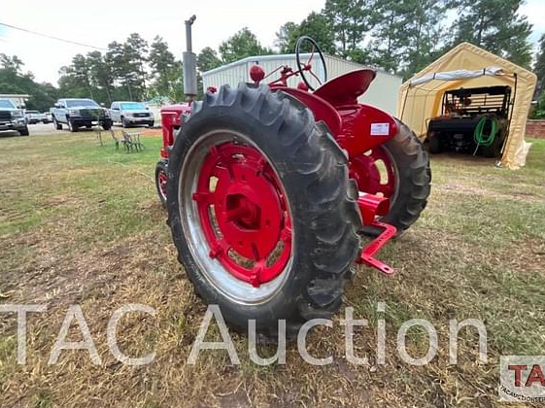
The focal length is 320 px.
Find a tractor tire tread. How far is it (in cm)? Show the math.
Location: (309, 206)
Edges: (245, 84), (334, 313)
Size in the image = sqrt((334 - 245)**2 + (313 - 84)**2) = 246 px
True size ~ 123.7 cm
Depth = focal length * true size / size in the image = 320 * 123.7 / 246 = 160.9 cm
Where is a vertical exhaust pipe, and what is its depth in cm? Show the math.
Location: (189, 65)
Edges: (188, 18), (189, 103)
Size in the image = sqrt((189 - 188)**2 + (103 - 18)**2) = 85 px
True size ~ 83.8 cm
Depth = focal length * true size / size in the image = 320 * 83.8 / 85 = 315.5 cm
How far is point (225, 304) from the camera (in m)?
1.847
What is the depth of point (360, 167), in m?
2.553
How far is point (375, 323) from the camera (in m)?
1.898
